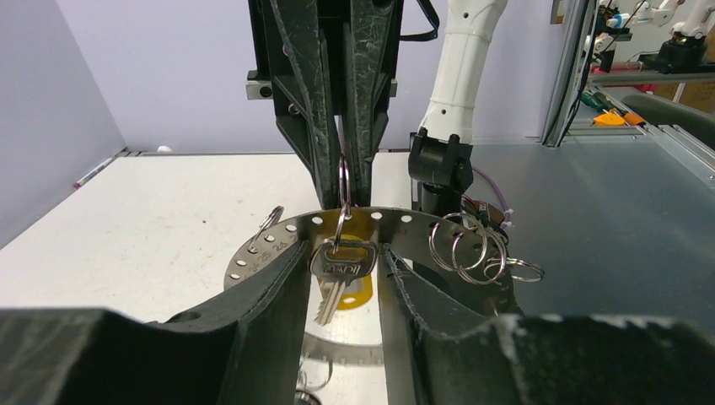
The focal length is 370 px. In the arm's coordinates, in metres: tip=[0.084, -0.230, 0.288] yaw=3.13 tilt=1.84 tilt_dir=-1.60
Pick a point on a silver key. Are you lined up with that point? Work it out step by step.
Silver key: at (338, 270)
Going straight down, the gripper lands at: (342, 248)
Error right in the picture ≈ -0.001 m
Error up in the picture ≈ -0.012 m
Picture right, in the arm's axes = (cos(yaw), sin(yaw)) = (cos(3.13), sin(3.13)) = (-1.000, 0.012)
Picture up, in the arm's axes = (-sin(yaw), cos(yaw)) = (-0.012, -1.000)
Move = error right * picture right + error up * picture up = -0.001 * (-1.000, 0.012) + (-0.012) * (-0.012, -1.000) = (0.001, 0.012) m
Goal = tip + move = (0.084, -0.230) + (0.001, 0.012) = (0.085, -0.218) m
Length of the move = sqrt(0.001^2 + 0.012^2) = 0.012 m
Lined up (within 0.02 m)? 0.012 < 0.02, so yes
